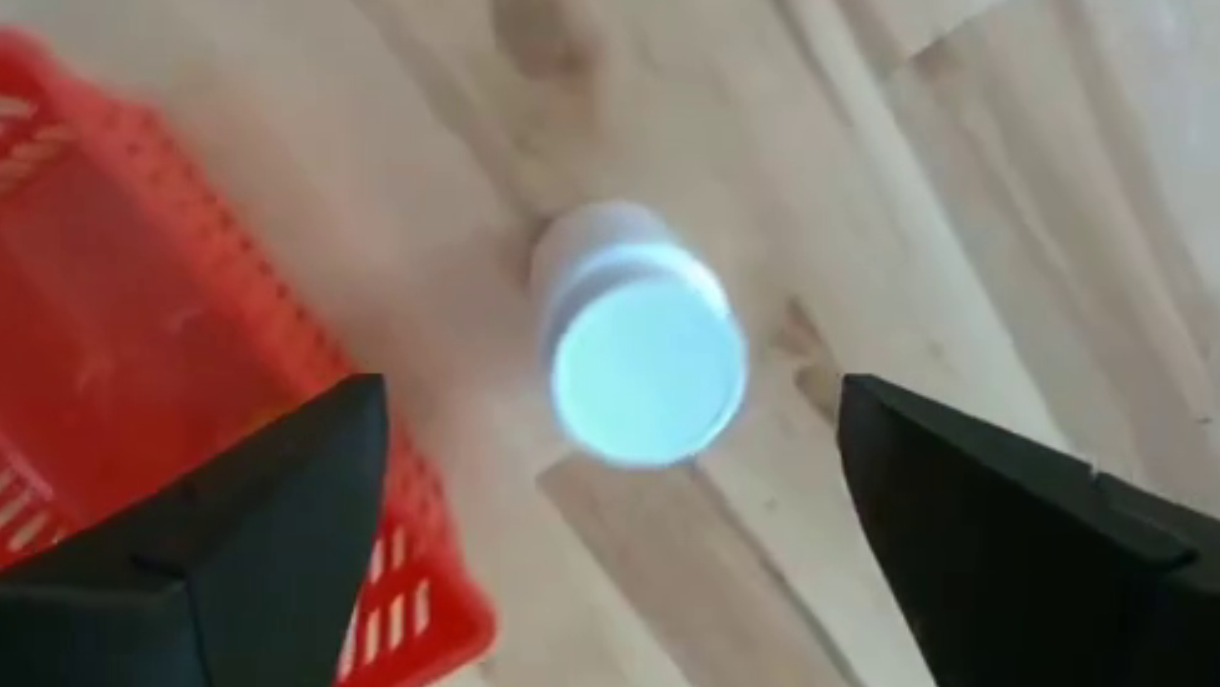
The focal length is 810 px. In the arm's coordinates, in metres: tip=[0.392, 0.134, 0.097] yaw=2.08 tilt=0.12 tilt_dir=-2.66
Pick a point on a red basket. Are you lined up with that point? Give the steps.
Red basket: at (28, 329)
Spot straight below the gripper: (609, 325)
Offset right in the image: about -0.145 m
Offset up in the image: about -0.021 m
Image right, in the arm's axes = (cos(yaw), sin(yaw)) = (cos(2.08), sin(2.08)) = (-0.487, 0.873)
Image up, in the arm's axes = (-sin(yaw), cos(yaw)) = (-0.873, -0.487)
Move = offset right * image right + offset up * image up = -0.145 * (-0.487, 0.873) + (-0.021) * (-0.873, -0.487) = (0.089, -0.116) m
Target = tip + move = (0.392, 0.134) + (0.089, -0.116) = (0.481, 0.018) m
Distance to move = sqrt(0.089^2 + (-0.116)^2) = 0.146 m
Lined up (within 0.02 m)? 0.146 >= 0.02, so no
